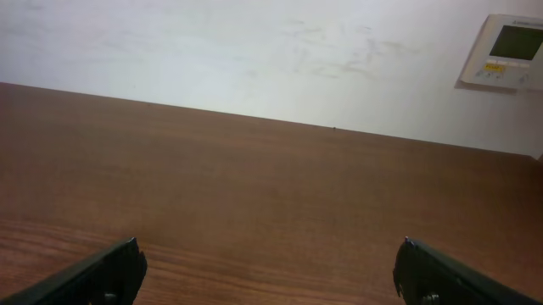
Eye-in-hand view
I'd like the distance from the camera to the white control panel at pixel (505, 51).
Depth: 49.7 cm.
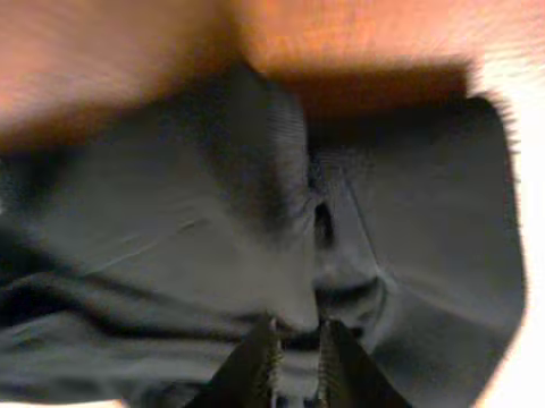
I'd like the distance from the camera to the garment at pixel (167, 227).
Depth: 13.4 cm.
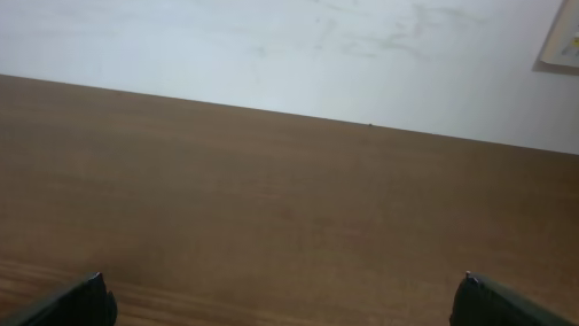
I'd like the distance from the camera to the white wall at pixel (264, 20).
Depth: 54.8 cm.
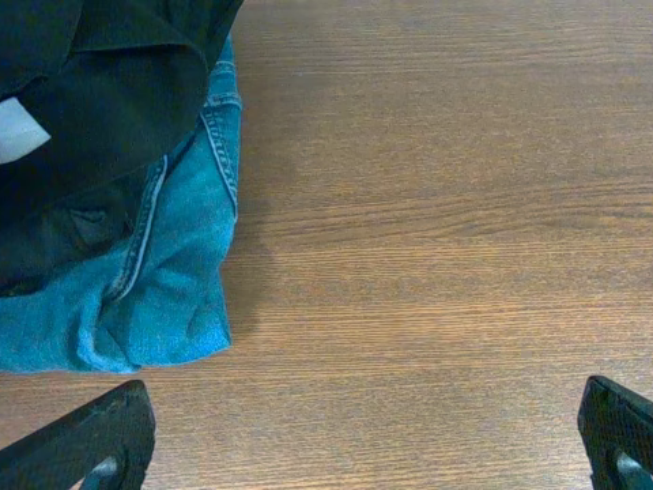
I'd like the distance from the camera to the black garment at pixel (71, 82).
Depth: 24.7 cm.
